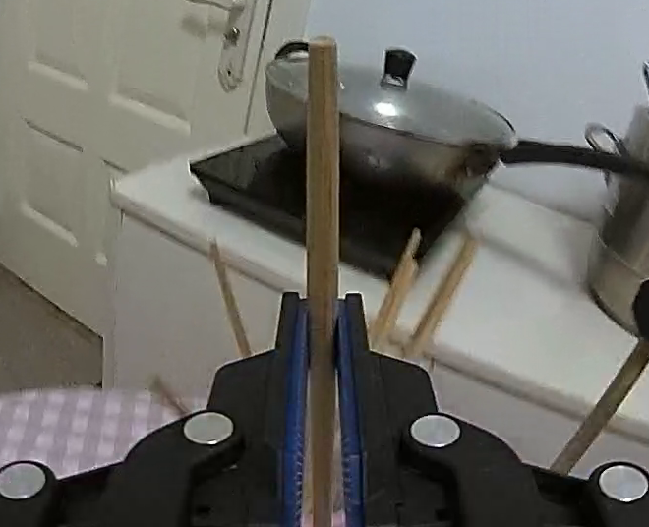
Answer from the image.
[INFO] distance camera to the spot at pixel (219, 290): 63.8 cm
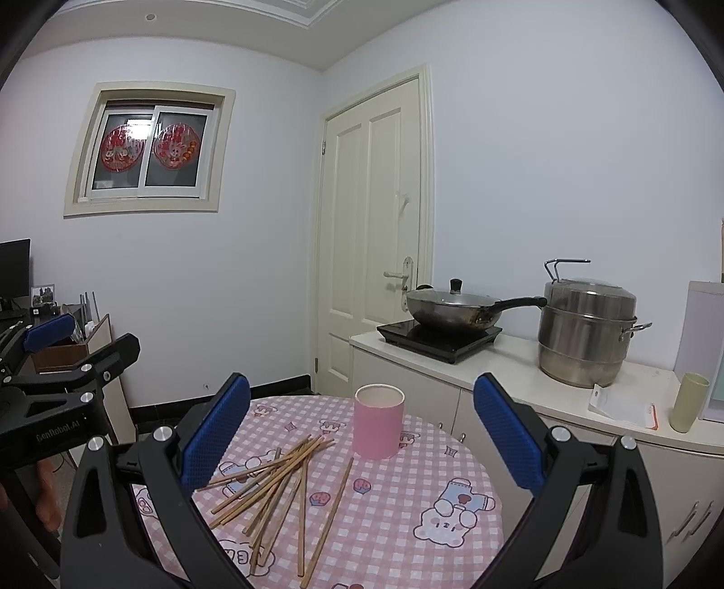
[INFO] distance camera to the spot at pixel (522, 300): 57.8 cm
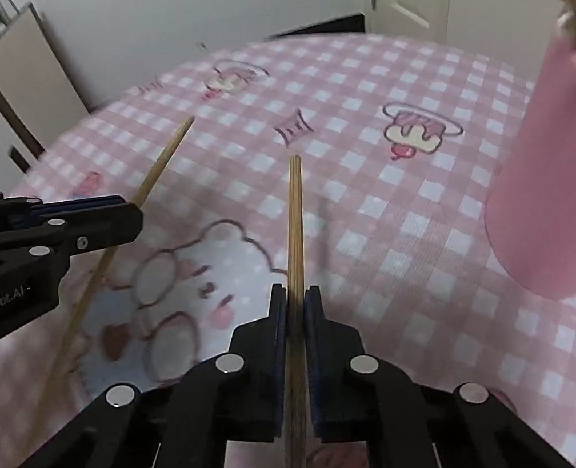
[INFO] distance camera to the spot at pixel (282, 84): 25.0 cm
